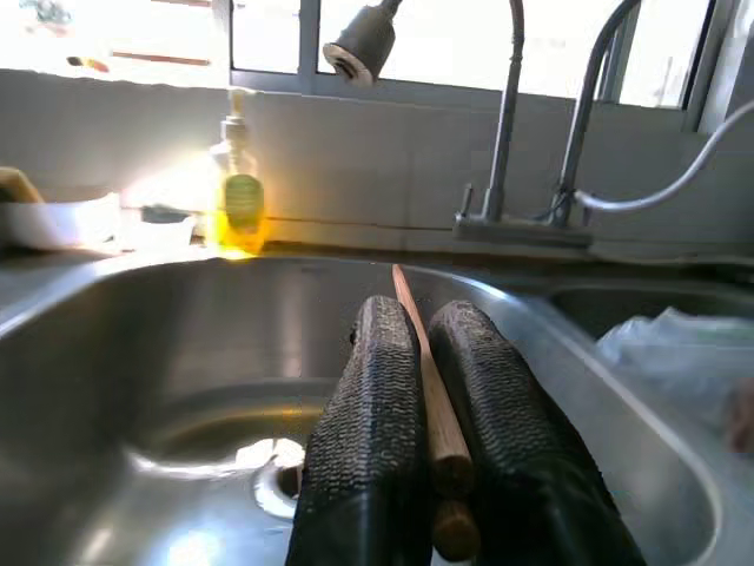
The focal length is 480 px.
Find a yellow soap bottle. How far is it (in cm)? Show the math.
Location: (237, 223)
Opposite edges: (236, 90), (236, 257)
Span in the image = 257 - 90 = 167 px
Actual span ≈ 18.9 cm
Distance = focal length × actual span / span in the image = 480 × 18.9 / 167 = 54.3 cm
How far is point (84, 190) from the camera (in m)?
0.596
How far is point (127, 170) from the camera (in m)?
0.592
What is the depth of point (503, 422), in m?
0.062
